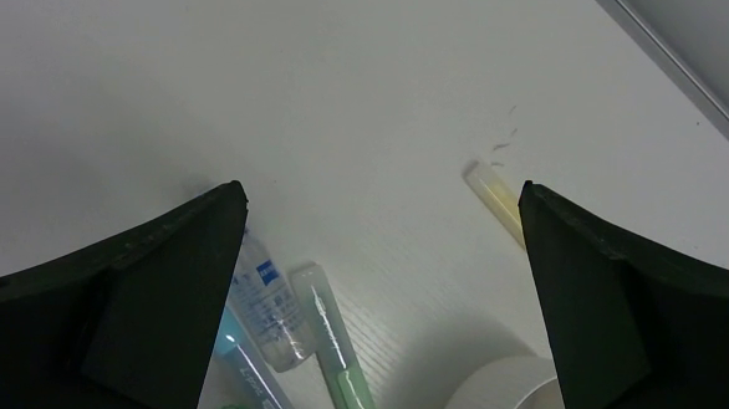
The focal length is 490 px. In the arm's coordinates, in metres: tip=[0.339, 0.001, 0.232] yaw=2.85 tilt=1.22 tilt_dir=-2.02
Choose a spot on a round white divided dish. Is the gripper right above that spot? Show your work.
Round white divided dish: pixel (513, 395)
Going straight down, the gripper lands at: (271, 252)
Offset right in the image ≈ 0.136 m
Offset up in the image ≈ -0.089 m
Image right, in the arm's axes = (cos(yaw), sin(yaw)) = (cos(2.85), sin(2.85)) = (-0.958, 0.287)
Image up, in the arm's axes = (-sin(yaw), cos(yaw)) = (-0.287, -0.958)
Move = offset right × image right + offset up × image up = 0.136 × (-0.958, 0.287) + (-0.089) × (-0.287, -0.958) = (-0.105, 0.124) m
Goal = tip + move = (0.339, 0.001) + (-0.105, 0.124) = (0.234, 0.125) m
Length of the move = √((-0.105)² + 0.124²) = 0.162 m
Lined up (within 0.02 m)? 0.162 ≥ 0.02, so no
